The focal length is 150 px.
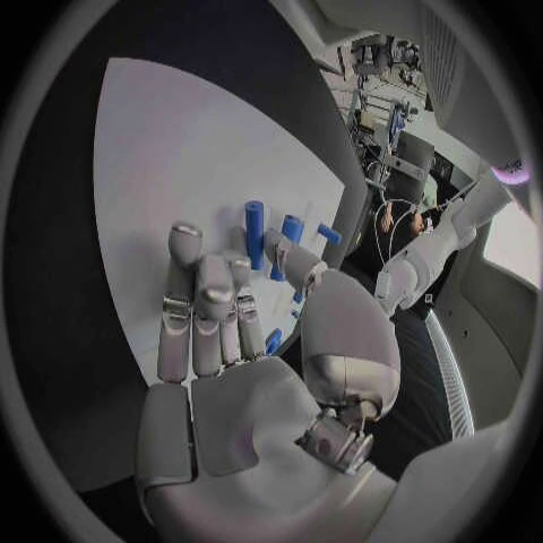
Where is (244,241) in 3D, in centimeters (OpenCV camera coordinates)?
(-2.4, -2.4, 15.1)

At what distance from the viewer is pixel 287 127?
128 millimetres

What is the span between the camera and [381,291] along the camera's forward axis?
34.7 centimetres

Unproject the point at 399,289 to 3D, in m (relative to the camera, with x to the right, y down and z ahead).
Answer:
(0.350, 0.039, 0.317)

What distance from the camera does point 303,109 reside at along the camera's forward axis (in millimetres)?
130

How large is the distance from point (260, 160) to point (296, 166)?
58 mm

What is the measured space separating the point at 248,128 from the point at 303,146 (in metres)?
0.085

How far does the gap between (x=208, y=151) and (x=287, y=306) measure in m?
0.284

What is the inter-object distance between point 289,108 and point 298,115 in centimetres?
1.7

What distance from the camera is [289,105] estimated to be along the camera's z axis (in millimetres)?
116

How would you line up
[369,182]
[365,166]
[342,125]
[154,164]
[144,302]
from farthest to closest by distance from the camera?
[365,166]
[369,182]
[342,125]
[144,302]
[154,164]

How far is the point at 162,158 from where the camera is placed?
0.068 meters

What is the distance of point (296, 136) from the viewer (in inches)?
5.57

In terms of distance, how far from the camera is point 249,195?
130 mm

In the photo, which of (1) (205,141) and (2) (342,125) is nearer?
(1) (205,141)

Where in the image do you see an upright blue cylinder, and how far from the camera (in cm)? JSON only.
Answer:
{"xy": [253, 232], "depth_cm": 13.3}

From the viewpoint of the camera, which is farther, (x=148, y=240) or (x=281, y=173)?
(x=281, y=173)

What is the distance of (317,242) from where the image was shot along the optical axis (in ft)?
0.981
